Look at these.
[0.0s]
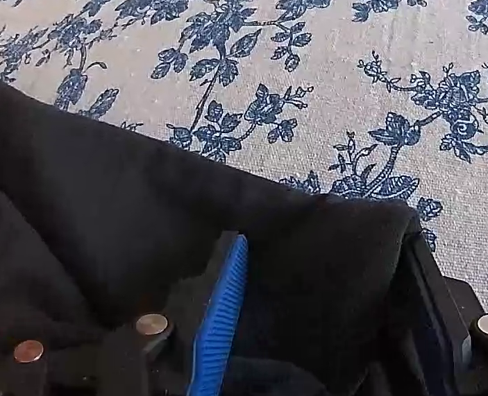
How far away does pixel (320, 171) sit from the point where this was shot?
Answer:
0.142 meters
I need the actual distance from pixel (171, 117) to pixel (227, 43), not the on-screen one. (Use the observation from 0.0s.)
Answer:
0.044 meters
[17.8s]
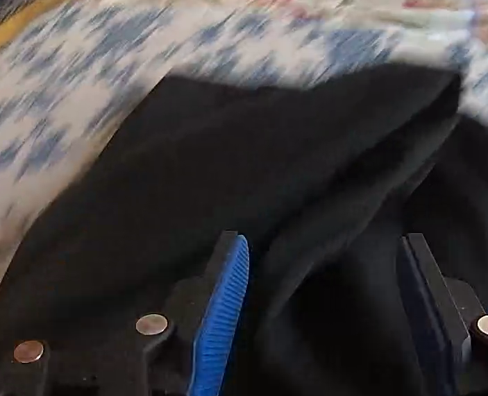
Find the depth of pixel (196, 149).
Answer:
0.230 meters
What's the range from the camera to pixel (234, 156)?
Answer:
0.222 meters
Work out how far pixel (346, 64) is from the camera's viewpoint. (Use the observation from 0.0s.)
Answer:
0.164 meters
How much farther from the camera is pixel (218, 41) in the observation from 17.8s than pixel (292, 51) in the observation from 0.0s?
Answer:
0.189 meters
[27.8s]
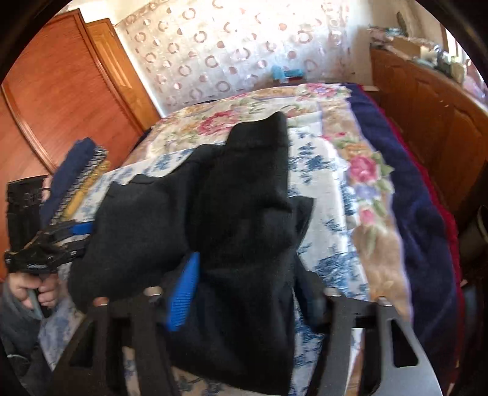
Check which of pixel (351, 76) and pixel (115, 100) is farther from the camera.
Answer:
Pixel (351, 76)
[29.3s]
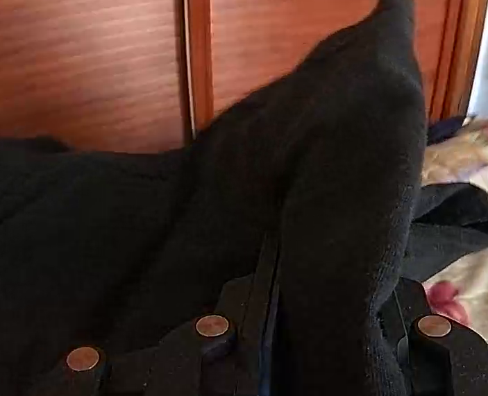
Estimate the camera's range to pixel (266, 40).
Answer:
0.802 meters
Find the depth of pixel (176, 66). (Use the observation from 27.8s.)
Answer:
1.349 meters
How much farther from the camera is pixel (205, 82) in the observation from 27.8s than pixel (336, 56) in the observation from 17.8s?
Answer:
1.168 meters
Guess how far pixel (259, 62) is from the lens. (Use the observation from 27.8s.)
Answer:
1.287 meters
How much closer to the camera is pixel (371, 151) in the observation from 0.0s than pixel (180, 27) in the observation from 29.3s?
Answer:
0.574 meters
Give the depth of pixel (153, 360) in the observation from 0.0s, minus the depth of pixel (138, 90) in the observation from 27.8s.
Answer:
-1.375 meters
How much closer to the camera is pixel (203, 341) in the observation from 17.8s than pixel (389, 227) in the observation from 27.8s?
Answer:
0.292 meters
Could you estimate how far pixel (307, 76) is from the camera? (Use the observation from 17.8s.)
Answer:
0.317 meters
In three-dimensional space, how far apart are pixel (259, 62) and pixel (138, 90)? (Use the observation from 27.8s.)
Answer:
1.243 meters
